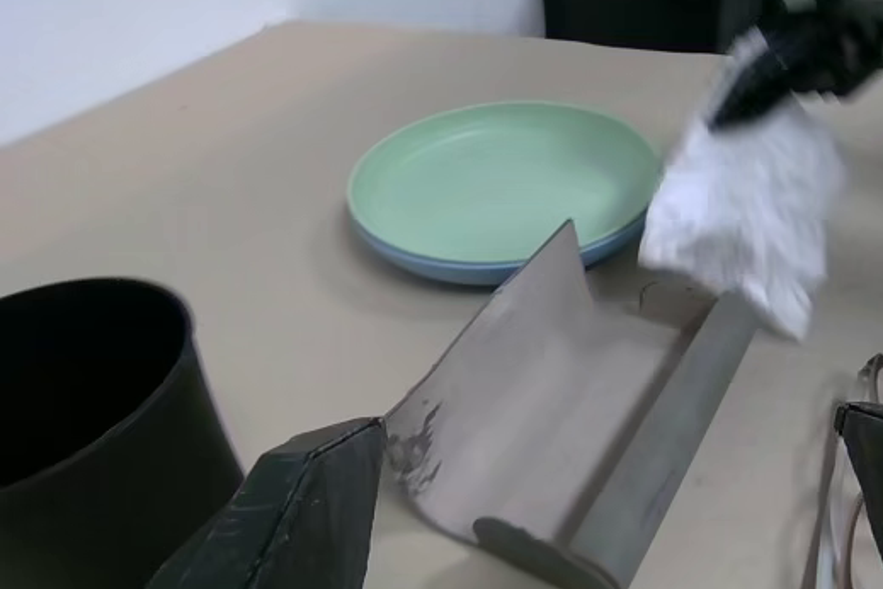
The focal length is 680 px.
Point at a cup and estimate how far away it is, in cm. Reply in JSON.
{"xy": [119, 465], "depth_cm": 14.2}
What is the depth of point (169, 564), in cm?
6.3
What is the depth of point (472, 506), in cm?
27.4
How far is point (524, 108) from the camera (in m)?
0.497
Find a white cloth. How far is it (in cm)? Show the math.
Position in the image: (776, 160)
Edge pixels: (717, 293), (802, 107)
Size in the image = sqrt((802 - 717)^2 + (293 - 107)^2) = 205 px
True size ≈ 10.2 cm
Distance = focal length * true size / size in the image = 680 * 10.2 / 205 = 33.8 cm
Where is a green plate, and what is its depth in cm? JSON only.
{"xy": [460, 194], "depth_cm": 43.6}
